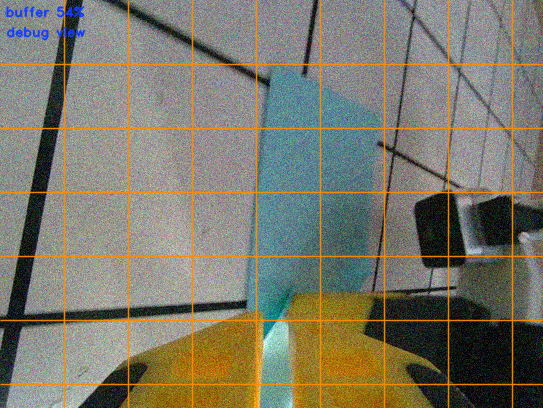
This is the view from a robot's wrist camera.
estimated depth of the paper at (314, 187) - 17.8 cm
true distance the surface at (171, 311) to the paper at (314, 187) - 9.4 cm
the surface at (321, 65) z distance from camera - 17.5 cm
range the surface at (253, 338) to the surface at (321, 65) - 14.7 cm
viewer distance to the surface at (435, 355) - 13.7 cm
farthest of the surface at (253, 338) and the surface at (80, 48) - The surface at (80, 48)
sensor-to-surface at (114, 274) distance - 11.2 cm
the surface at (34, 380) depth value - 9.9 cm
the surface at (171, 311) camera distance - 12.8 cm
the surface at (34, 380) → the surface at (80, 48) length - 10.0 cm
